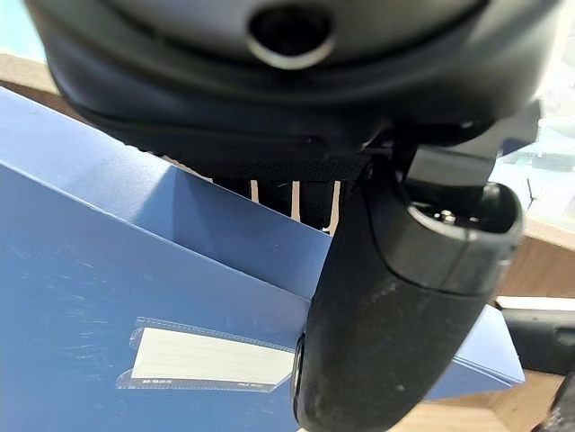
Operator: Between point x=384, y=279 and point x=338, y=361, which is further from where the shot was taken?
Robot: Point x=338, y=361
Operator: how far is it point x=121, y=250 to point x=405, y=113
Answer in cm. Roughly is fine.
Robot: 10 cm
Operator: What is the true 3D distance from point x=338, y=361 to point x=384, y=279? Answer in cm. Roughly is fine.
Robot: 4 cm
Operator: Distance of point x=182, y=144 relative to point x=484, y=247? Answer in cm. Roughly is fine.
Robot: 8 cm
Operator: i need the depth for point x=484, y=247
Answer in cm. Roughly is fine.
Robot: 7 cm
